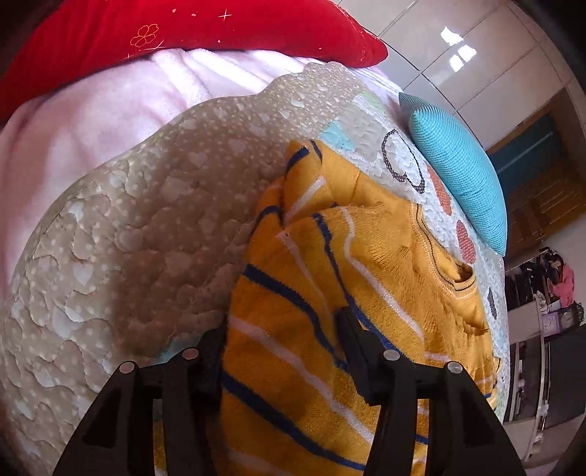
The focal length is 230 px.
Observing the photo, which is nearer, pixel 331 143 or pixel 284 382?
pixel 284 382

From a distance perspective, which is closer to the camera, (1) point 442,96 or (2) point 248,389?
(2) point 248,389

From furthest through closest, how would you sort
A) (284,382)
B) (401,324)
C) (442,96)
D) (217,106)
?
(442,96)
(217,106)
(401,324)
(284,382)

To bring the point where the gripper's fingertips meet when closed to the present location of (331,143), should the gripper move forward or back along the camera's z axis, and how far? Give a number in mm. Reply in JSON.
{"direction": "forward", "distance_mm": 94}

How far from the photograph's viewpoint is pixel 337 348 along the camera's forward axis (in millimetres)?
87

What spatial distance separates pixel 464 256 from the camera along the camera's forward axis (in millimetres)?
316

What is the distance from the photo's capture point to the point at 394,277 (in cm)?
12.9

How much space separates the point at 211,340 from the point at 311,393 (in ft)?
0.146

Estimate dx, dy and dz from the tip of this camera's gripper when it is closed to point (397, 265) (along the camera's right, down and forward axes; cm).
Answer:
(7.1, -2.7, 0.9)

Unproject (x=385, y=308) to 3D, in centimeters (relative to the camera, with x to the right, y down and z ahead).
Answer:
(5.2, 3.0, 11.1)

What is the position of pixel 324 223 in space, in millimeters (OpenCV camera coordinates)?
(18, -14, 111)

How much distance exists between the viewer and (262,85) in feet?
0.684

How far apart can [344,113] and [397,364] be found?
310 millimetres

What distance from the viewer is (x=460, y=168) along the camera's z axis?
0.333 meters

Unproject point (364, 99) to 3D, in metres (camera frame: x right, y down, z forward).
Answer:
(0.140, -0.285, 0.331)

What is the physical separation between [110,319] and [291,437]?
9.2 cm

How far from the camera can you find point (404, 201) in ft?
0.728

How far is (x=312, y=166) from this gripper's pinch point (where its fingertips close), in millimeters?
90

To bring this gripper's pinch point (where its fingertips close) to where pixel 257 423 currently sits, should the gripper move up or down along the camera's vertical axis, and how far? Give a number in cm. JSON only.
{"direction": "down", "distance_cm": 2.2}

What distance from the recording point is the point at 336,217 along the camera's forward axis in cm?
11.7

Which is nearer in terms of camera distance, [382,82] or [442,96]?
[382,82]

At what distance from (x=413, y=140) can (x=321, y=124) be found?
0.300 meters

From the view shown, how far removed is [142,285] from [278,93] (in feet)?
0.770

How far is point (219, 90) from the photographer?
0.572 ft

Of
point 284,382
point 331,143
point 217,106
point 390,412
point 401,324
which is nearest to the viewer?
point 390,412

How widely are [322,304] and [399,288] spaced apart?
0.209 ft

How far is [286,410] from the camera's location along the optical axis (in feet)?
0.211
